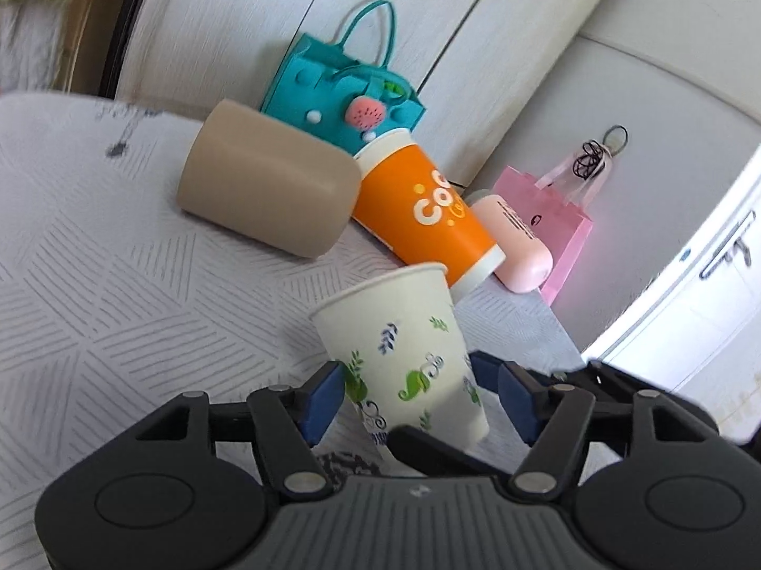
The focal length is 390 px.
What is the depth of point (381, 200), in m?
0.293
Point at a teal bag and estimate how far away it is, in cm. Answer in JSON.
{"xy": [317, 87], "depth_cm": 62.6}
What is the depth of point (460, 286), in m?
0.298
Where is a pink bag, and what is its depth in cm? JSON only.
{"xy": [557, 217], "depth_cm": 88.0}
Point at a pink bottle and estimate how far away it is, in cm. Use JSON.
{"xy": [528, 264], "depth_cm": 38.0}
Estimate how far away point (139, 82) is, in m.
0.600
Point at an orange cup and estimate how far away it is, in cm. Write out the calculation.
Position in the image: (408, 205)
Opposite edges: (361, 148), (472, 290)
Size in pixels = √((472 - 361)² + (290 - 148)²) = 180 px
Actual size ≈ 13.8 cm
Distance from the camera = focal length · actual size / size in pixels = 390 · 13.8 / 180 = 29.9 cm
